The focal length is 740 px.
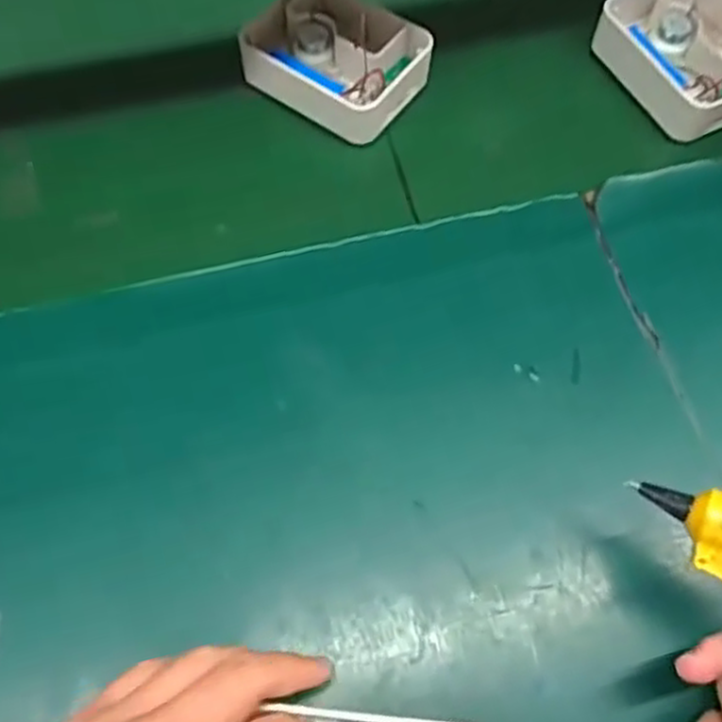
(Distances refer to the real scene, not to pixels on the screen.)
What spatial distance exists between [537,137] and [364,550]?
1.867ft

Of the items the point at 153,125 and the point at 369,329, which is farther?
the point at 153,125

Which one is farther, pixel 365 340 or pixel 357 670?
pixel 365 340

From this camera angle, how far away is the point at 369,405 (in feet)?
1.543

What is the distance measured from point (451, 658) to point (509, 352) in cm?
19.0

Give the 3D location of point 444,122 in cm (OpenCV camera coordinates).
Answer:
(9.6, -27.7, 86.0)

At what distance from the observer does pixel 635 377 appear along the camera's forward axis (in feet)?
1.572

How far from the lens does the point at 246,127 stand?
2.139 feet

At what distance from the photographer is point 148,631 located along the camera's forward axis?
413mm

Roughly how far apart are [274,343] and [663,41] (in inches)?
15.53

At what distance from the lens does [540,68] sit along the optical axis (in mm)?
800

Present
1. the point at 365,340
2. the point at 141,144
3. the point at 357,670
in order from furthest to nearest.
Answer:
the point at 141,144 > the point at 365,340 > the point at 357,670

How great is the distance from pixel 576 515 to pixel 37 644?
0.312m

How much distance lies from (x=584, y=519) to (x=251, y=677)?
225mm

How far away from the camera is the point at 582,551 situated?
43.6 centimetres

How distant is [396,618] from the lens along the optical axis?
0.415m

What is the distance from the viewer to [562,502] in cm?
44.8

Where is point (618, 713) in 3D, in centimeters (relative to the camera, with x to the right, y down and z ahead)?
(13.6, 18.6, 39.8)

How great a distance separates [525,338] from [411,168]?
0.445 meters

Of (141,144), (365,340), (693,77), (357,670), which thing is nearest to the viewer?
(357,670)

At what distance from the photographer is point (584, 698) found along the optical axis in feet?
1.316

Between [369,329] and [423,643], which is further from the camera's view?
[369,329]

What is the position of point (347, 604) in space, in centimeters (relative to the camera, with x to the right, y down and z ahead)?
(-0.7, 13.6, 42.0)
